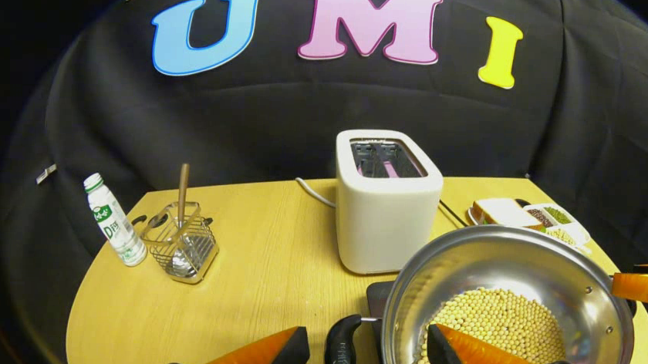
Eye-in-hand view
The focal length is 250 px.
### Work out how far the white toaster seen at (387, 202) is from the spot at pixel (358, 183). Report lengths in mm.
My estimate is 40 mm.

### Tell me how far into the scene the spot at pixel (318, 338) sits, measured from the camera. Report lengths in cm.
About 25.2 cm from the camera.

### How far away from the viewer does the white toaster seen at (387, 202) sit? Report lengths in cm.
Looks like 26.5 cm.

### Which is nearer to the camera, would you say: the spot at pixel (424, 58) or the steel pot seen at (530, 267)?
It looks like the steel pot seen at (530, 267) is nearer.

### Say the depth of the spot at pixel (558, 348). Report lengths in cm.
It's 10.7 cm away.

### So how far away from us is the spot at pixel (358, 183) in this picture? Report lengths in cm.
Roughly 26.6 cm from the viewpoint.

